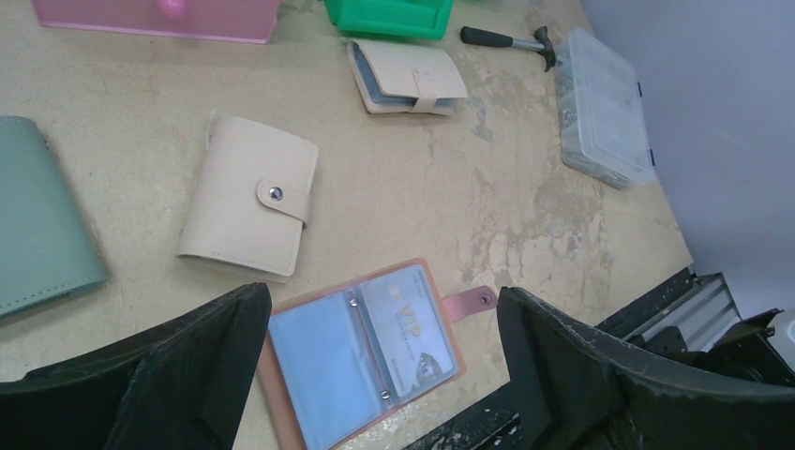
Question: Question for the scene: gripper goes 0.039 m ahead in its facing direction — is the pale grey card located at (413, 332) still beyond it?
Answer: Yes

Question: Along the gripper's pointing direction, how far is the fingertip plane from the card holder located at (320, 376) in meters?
Answer: The card holder located at (320, 376): 0.028 m.

Question: I'm aiming for the card holder located at (320, 376): left or right from here?
Answer: Easy: left.

Question: Say whether the arm needs to shift left or right to align with the pale grey card located at (413, 332).
Answer: Right, that's it.

